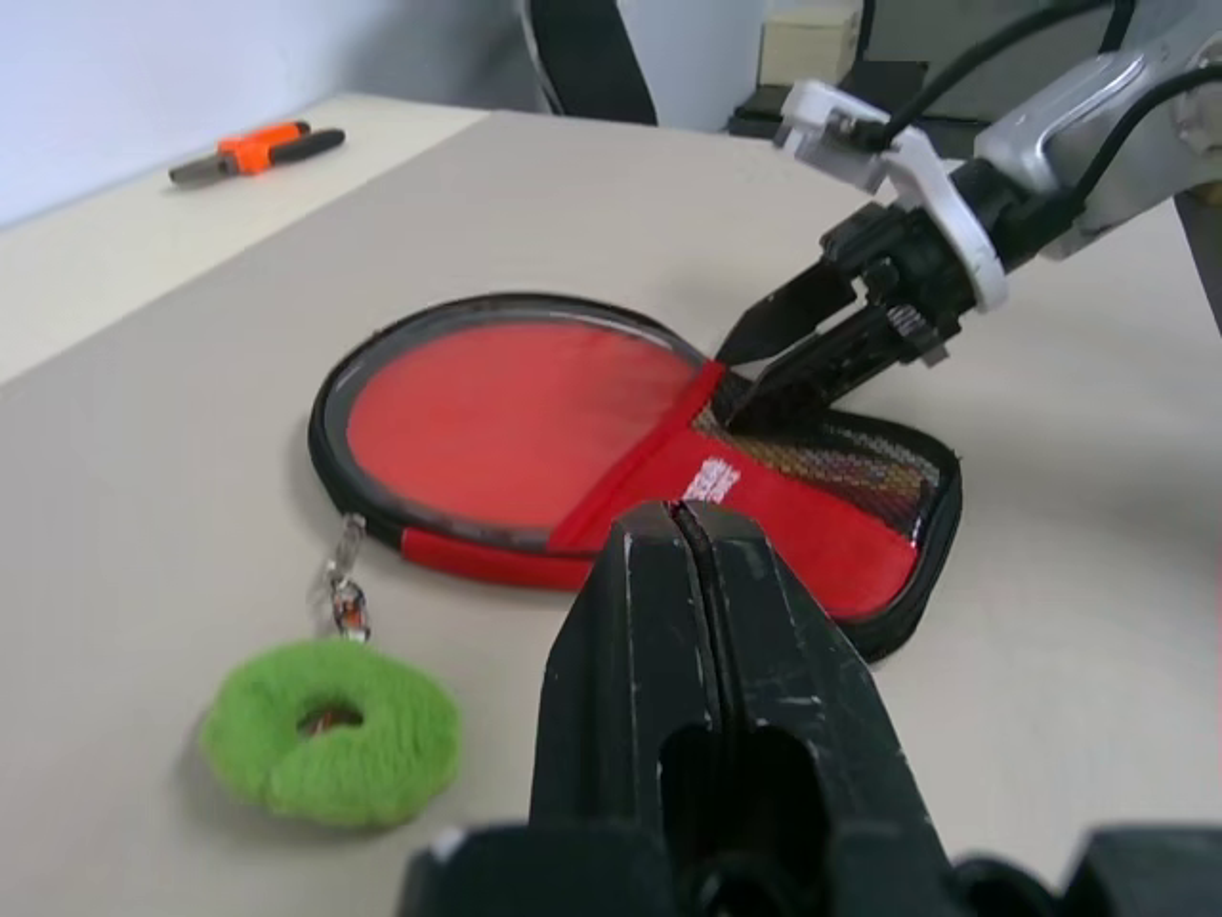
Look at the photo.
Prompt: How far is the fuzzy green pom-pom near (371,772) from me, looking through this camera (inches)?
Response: 7.8 in.

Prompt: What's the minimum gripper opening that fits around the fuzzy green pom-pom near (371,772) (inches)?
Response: 2.0 in.

